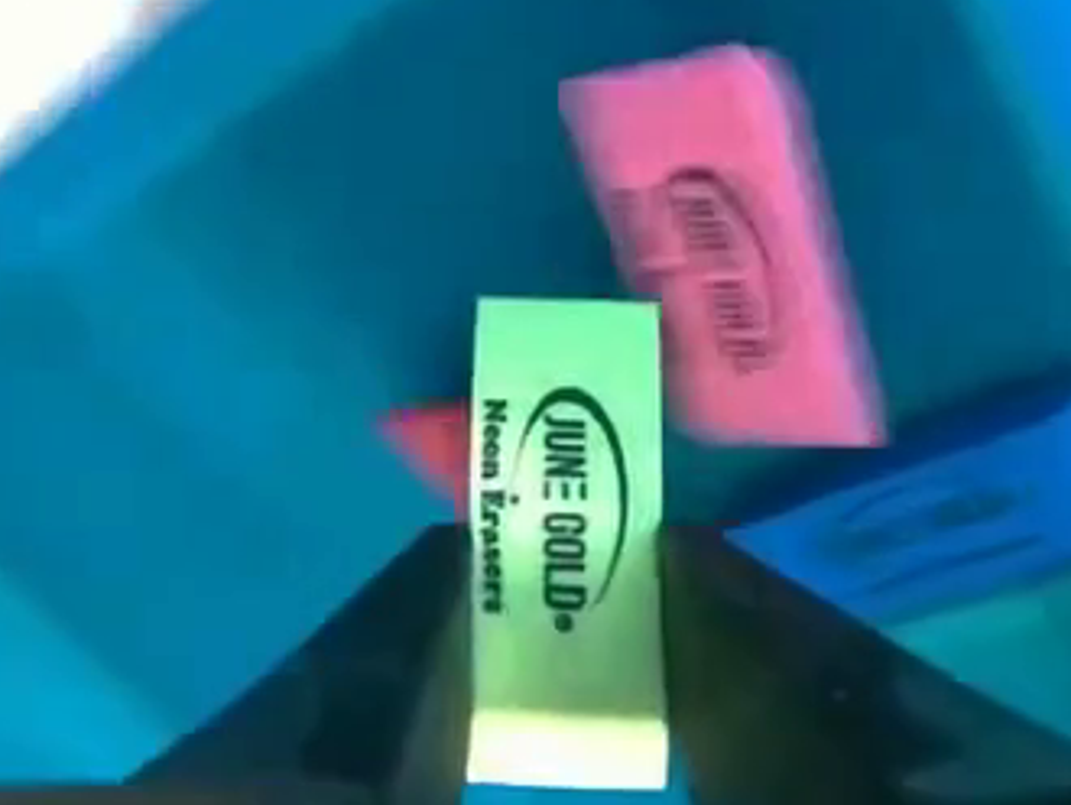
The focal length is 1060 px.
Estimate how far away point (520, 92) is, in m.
0.12
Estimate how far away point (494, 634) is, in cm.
10.1
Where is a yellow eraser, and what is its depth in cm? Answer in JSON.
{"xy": [566, 417], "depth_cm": 10.6}
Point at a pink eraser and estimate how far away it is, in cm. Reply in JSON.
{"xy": [689, 124], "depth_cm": 10.7}
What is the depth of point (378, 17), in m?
0.11
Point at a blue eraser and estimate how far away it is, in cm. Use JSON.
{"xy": [968, 511], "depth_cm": 12.9}
